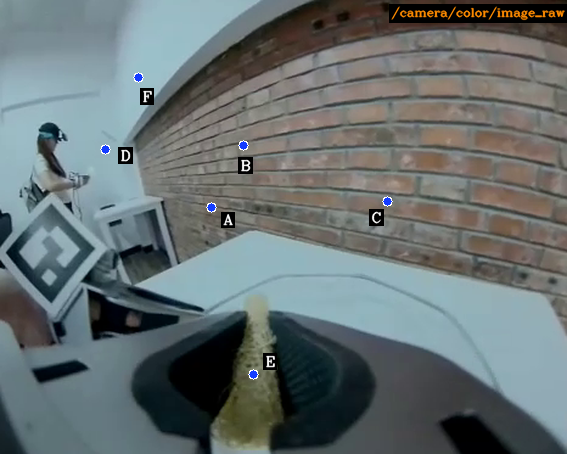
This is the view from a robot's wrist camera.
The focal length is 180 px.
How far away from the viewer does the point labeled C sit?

447 millimetres

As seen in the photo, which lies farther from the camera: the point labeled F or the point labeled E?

The point labeled F

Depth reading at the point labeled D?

1399 millimetres

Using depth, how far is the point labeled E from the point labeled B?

717 millimetres

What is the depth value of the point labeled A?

943 millimetres

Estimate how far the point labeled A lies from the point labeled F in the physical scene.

1145 millimetres

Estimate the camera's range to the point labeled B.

665 millimetres

